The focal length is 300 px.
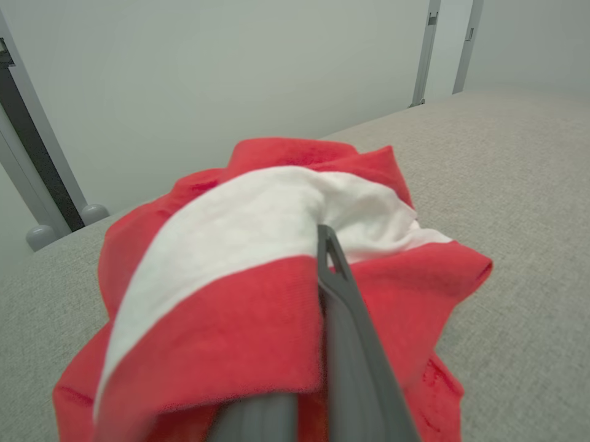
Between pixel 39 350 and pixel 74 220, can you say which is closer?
pixel 39 350

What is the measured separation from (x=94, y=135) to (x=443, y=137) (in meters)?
0.515

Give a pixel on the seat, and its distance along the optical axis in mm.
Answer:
(570, 245), 205 mm

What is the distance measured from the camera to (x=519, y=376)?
0.457ft

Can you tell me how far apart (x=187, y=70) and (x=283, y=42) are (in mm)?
205

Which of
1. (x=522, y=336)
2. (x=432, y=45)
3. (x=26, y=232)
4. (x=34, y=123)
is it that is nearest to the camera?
(x=522, y=336)

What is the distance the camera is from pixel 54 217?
490 millimetres

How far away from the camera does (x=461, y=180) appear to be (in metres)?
0.284

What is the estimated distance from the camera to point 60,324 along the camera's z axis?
0.209 metres

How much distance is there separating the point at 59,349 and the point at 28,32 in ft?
1.353

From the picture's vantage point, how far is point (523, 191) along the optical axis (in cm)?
26.3

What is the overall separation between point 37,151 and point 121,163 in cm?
11.2

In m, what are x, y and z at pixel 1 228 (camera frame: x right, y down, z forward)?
(-0.427, 0.011, 0.446)

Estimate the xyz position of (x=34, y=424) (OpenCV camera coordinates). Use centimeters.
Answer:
(-13.8, 10.8, 15.9)

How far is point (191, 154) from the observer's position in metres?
0.595

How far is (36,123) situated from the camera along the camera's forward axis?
1.393 feet

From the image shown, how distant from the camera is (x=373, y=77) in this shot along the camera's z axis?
80.5 centimetres

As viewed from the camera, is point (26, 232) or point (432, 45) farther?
point (432, 45)
